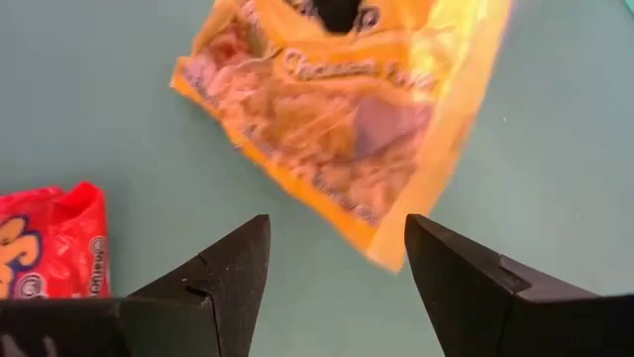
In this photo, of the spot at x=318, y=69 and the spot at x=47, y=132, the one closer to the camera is the spot at x=318, y=69.
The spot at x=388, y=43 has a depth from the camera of 10 cm.
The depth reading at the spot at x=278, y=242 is 17 cm.
